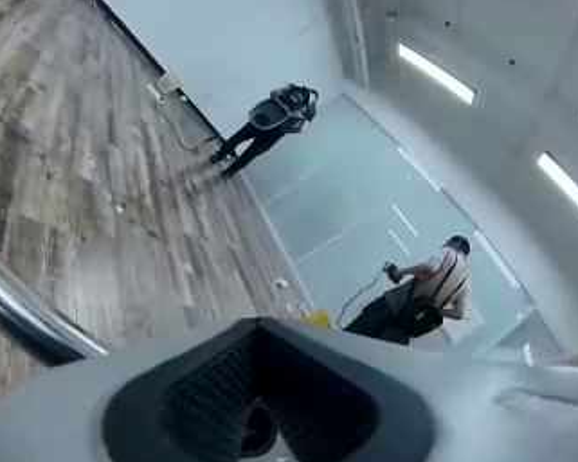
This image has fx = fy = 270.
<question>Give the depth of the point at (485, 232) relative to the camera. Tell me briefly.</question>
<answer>It's 3.46 metres away.</answer>
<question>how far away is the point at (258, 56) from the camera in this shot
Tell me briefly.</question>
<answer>Roughly 3.52 metres.</answer>
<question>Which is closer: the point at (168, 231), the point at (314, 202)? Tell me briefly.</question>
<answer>The point at (168, 231) is nearer.</answer>
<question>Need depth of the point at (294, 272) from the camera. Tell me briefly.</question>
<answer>I'd estimate 3.89 metres.</answer>
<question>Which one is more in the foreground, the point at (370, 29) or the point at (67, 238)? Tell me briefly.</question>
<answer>Should be the point at (67, 238).</answer>
